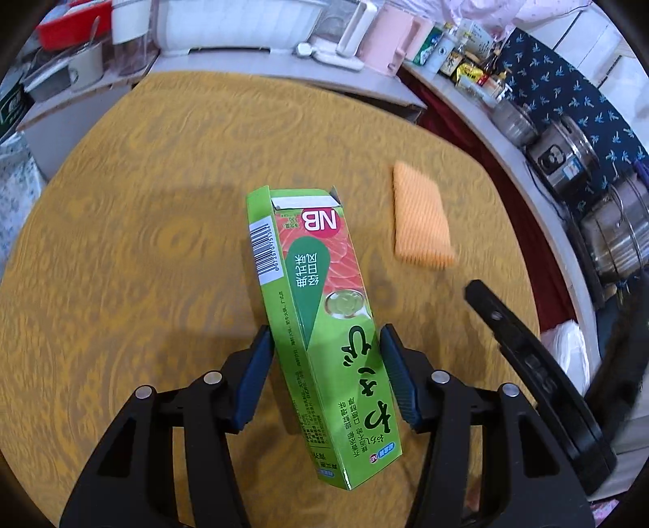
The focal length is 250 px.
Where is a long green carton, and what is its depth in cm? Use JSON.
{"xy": [323, 329], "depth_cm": 10.8}
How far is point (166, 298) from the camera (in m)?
0.14
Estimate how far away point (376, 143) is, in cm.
30.2
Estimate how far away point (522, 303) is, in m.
0.27
